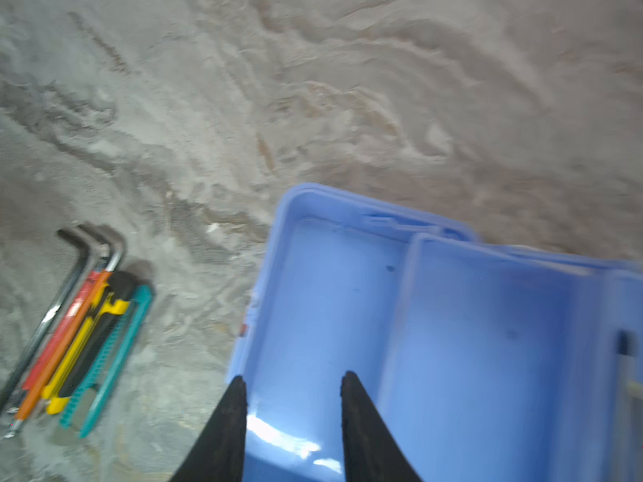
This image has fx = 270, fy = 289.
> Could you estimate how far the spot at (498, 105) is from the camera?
308 mm
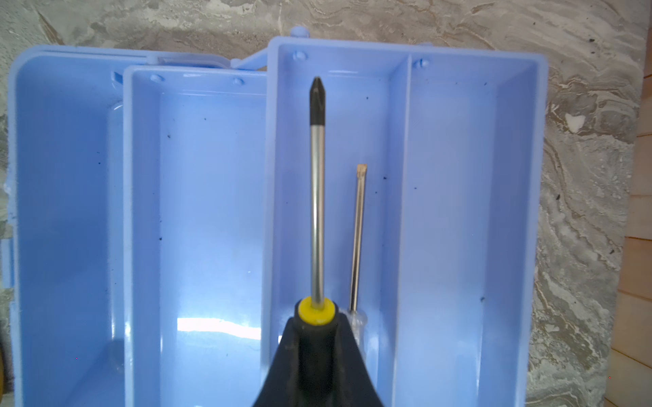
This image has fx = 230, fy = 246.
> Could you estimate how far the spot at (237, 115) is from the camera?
148 mm
